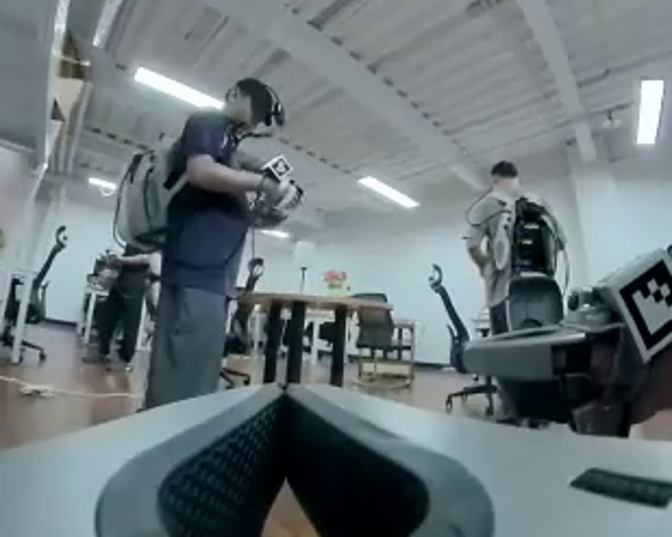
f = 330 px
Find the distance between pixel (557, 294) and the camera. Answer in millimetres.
1638

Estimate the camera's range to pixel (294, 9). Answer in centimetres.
211.2

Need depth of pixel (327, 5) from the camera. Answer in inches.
81.9

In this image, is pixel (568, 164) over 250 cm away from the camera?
yep

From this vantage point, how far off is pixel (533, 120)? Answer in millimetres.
3516

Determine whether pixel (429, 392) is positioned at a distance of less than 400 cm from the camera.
yep

